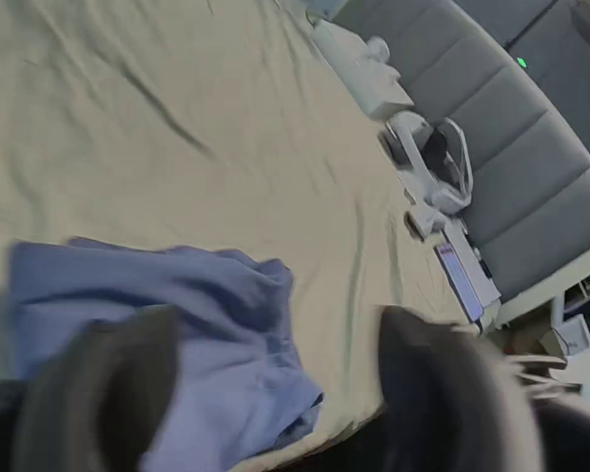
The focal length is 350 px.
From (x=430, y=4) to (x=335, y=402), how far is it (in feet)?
3.391

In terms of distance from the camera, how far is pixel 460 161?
71.7 cm

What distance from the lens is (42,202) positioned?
0.702ft

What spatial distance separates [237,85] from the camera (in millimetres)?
470

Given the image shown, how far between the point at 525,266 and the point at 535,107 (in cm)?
36.8

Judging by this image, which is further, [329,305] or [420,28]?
[420,28]

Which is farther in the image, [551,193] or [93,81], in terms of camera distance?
[551,193]

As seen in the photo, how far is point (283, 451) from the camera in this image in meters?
0.254

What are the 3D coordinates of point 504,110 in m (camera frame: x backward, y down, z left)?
(-0.709, -0.278, -0.514)

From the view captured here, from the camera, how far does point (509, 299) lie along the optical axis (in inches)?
28.82

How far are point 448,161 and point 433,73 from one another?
0.887 ft

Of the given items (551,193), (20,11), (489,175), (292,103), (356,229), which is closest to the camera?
(20,11)

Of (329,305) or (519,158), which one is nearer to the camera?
(329,305)

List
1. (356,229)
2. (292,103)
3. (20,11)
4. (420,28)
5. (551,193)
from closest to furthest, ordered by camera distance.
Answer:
(20,11)
(356,229)
(292,103)
(551,193)
(420,28)

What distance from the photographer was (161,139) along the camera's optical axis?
32.4cm

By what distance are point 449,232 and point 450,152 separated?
0.193 m

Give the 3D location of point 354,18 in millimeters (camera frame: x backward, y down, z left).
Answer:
(-1032, -745, -216)

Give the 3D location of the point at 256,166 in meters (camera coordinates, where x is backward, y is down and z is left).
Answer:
(-0.406, -0.082, 0.046)

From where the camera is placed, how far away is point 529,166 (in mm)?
680

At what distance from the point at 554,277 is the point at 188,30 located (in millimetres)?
883

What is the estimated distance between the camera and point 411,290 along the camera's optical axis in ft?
1.630

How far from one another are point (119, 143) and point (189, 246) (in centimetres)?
11.6

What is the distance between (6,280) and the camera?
17.5cm
